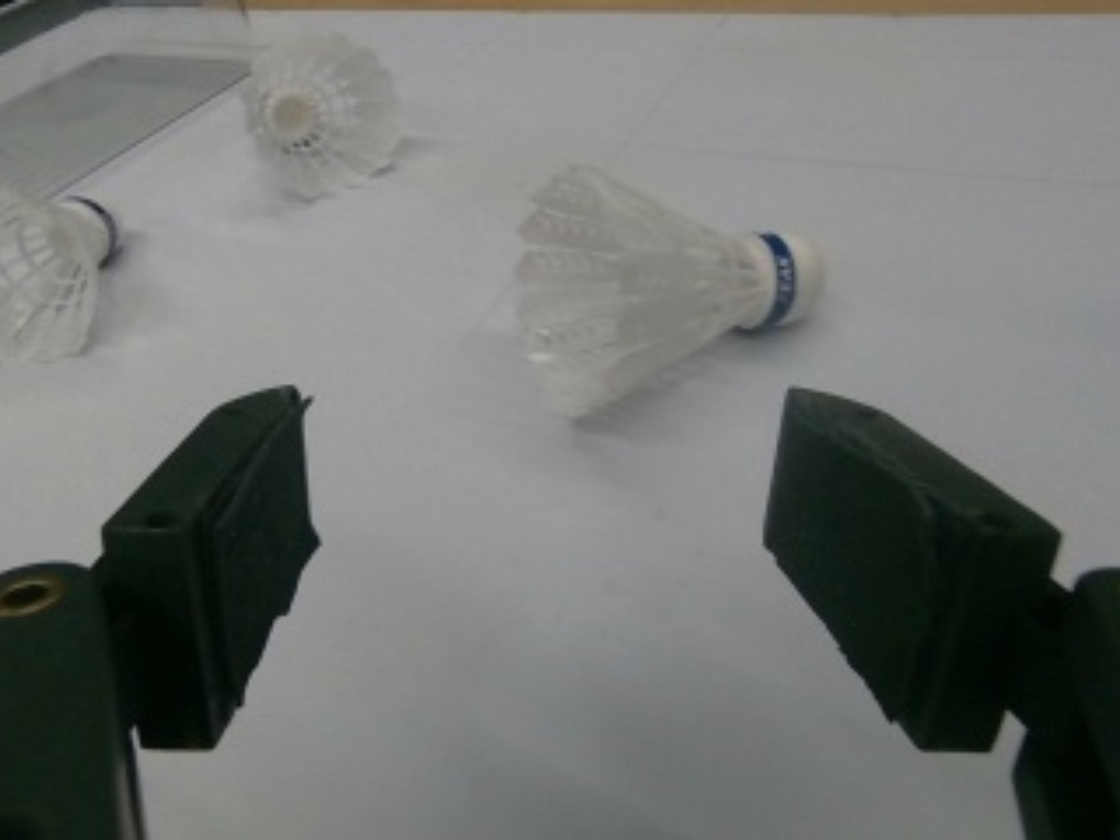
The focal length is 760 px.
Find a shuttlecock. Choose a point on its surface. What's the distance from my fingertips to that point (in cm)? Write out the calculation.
Where the fingertips would meet: at (538, 464), depth: about 11.2 cm
Shuttlecock: at (316, 89), depth: about 30.3 cm
Ahead = object depth - fingertip depth = 30.3 - 11.2 = 19.1 cm
Right of the fingertips: about -7.3 cm
Down from the fingertips: about -13.8 cm
Straight-line distance = sqrt(ahead^2 + right^2 + down^2) = sqrt(19.1^2 + (-7.3)^2 + (-13.8)^2) = 24.7 cm
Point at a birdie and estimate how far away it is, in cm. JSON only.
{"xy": [8, 253], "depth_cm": 27.8}
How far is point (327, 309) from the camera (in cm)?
25.4
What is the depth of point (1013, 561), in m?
0.066
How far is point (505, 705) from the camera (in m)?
0.147
